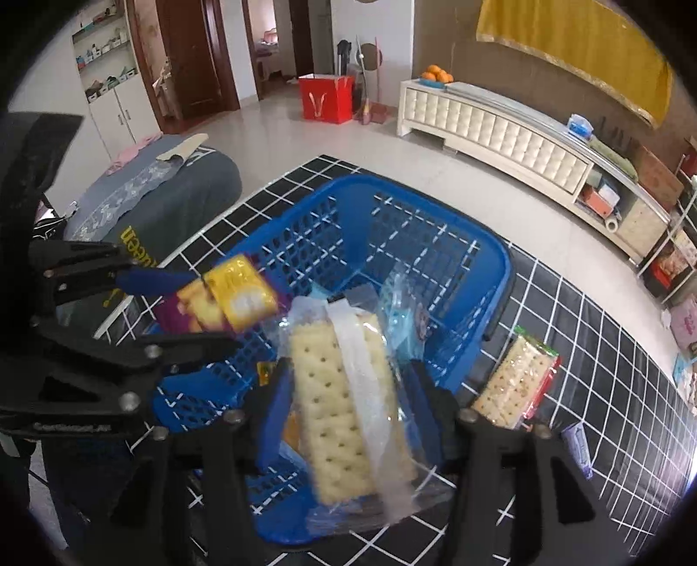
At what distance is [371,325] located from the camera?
122 millimetres

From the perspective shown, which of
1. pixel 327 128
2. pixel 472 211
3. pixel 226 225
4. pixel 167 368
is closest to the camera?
pixel 167 368

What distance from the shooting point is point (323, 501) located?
0.084m

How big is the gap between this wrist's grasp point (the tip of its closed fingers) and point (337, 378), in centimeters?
2.0

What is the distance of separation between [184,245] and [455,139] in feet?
4.844

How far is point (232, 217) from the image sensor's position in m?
0.408

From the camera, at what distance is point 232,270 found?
148 mm

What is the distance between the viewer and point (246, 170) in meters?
1.339

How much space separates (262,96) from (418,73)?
196.9 cm

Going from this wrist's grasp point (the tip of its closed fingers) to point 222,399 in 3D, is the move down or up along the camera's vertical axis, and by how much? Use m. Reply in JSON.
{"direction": "down", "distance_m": 0.066}

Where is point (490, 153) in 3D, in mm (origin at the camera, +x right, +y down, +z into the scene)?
(774, -786, 1167)

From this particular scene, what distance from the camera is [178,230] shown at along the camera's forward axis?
570 millimetres

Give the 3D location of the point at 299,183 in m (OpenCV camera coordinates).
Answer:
(-0.091, -0.204, 0.450)

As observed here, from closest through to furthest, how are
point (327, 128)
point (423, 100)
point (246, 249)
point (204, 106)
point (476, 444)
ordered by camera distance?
point (476, 444) < point (246, 249) < point (423, 100) < point (327, 128) < point (204, 106)

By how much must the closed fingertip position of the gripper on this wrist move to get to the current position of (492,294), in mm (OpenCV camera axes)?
(96, -37, 35)

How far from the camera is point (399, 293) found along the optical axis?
0.753ft

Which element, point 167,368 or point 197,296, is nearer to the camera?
point 167,368

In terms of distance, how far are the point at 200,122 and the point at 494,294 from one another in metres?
3.216

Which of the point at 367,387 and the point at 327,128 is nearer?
the point at 367,387

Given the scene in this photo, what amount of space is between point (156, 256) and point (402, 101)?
4.977ft

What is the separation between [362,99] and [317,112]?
1.150 ft

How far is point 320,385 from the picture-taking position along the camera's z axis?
0.109m

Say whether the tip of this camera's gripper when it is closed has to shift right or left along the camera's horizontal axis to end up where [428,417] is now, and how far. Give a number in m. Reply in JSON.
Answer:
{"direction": "right", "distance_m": 0.025}

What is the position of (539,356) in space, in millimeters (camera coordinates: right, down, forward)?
(215, 68, 240)

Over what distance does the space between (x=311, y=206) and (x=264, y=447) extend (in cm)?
19.9

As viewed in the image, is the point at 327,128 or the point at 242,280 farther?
the point at 327,128

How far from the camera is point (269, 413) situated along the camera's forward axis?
0.080 meters
